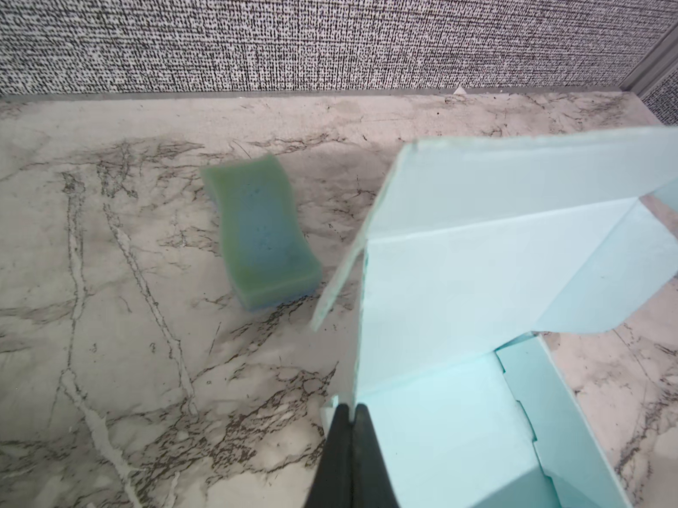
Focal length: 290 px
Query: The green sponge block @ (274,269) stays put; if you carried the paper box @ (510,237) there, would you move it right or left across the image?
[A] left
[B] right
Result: [A]
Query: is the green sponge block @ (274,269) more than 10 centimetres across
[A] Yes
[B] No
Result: [B]
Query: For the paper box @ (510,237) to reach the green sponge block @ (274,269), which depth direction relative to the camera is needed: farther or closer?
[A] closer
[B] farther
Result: [B]
